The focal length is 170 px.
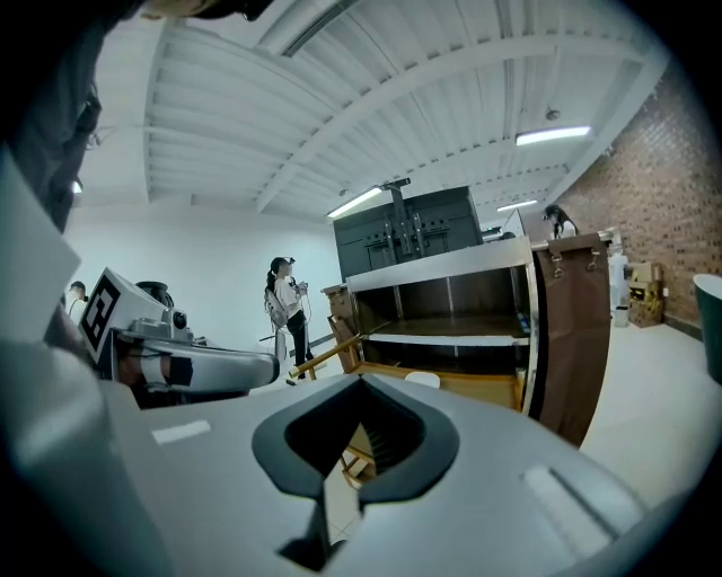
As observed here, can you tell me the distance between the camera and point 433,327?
0.77 m

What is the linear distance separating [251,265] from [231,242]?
49.9 cm

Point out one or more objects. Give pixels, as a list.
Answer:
- slipper [423, 380]

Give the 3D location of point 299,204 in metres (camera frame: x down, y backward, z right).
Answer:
(-1.709, -3.175, -1.286)

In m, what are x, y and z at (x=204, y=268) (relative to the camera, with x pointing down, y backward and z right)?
(-0.287, -2.016, -2.365)

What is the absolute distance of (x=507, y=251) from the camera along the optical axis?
0.40 m

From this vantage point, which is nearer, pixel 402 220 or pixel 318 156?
pixel 402 220

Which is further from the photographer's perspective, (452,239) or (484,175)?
(484,175)

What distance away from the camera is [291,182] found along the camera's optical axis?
2.44 m

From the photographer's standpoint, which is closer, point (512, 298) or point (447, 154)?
point (512, 298)

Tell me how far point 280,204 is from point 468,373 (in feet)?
12.32

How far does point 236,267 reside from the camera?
2398 mm

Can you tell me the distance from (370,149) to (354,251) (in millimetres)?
1859

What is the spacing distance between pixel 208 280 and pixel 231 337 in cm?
94.3

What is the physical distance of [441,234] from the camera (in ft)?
3.96

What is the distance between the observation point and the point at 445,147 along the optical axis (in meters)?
2.15

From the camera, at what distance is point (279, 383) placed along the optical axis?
70.04 inches

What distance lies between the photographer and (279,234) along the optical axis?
3.06m
